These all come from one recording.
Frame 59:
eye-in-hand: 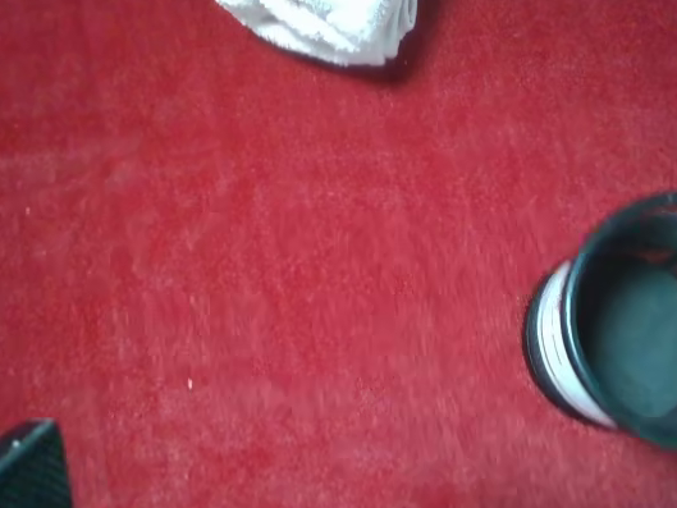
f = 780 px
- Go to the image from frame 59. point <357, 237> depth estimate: 362 mm
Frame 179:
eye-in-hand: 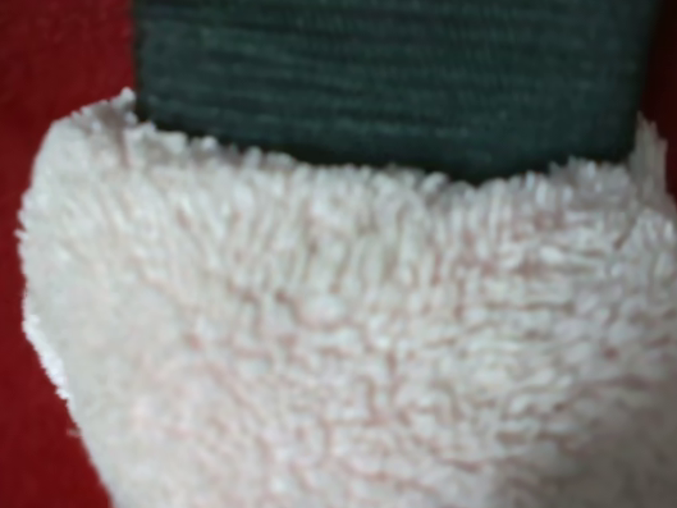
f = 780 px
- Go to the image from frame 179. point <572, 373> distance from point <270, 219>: 29 mm
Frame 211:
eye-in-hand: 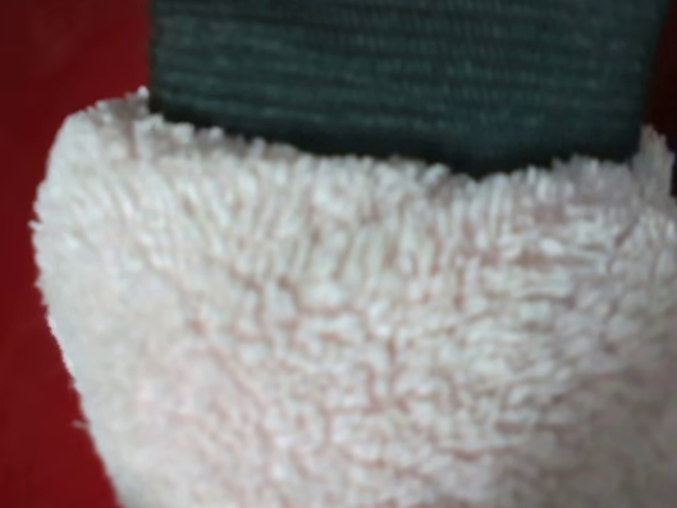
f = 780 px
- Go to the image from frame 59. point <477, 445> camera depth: 334 mm
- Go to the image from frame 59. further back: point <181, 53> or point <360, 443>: point <181, 53>
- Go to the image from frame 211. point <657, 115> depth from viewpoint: 205 mm
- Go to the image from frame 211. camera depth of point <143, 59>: 226 mm
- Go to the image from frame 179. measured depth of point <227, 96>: 71 mm
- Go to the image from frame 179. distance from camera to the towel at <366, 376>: 66 mm
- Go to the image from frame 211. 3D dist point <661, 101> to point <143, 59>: 142 mm
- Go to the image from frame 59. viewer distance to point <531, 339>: 332 mm
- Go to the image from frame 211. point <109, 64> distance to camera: 228 mm
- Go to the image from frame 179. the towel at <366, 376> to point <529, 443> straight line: 15 mm
